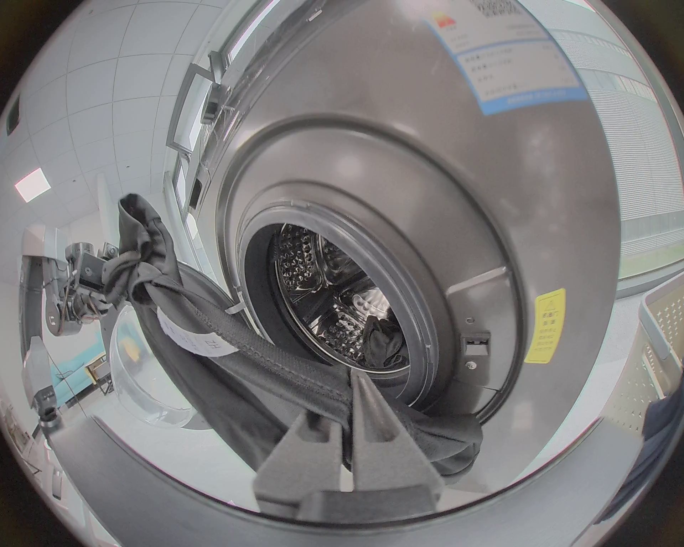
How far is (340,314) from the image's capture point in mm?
601

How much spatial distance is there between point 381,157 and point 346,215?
0.048m

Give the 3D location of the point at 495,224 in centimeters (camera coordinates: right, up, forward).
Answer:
(8.6, 2.7, 8.3)

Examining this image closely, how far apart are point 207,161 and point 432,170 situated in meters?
0.299

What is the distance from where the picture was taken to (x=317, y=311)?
52.4cm

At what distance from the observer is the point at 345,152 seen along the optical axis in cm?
11.6

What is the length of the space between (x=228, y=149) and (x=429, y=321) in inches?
10.92

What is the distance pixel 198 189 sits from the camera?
280 millimetres

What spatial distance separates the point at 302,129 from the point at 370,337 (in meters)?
0.390

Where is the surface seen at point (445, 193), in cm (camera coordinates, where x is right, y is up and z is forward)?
(5.9, 4.5, 9.2)

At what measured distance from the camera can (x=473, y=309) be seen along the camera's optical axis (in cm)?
10.6

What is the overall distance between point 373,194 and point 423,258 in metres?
0.054

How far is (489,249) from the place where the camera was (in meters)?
0.089

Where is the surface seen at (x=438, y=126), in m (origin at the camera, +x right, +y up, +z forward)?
(0.048, 0.074, 0.072)

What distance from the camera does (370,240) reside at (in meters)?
0.128

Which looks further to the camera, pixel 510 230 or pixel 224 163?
pixel 224 163

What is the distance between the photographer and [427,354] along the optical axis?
138mm

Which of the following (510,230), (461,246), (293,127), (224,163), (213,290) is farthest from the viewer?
(213,290)

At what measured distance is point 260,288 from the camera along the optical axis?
32.9 centimetres

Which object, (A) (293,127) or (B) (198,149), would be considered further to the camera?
(B) (198,149)

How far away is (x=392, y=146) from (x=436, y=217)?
51mm

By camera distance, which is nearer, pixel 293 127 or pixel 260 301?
pixel 293 127

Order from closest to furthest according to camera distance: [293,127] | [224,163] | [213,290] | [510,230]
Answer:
[510,230], [293,127], [224,163], [213,290]
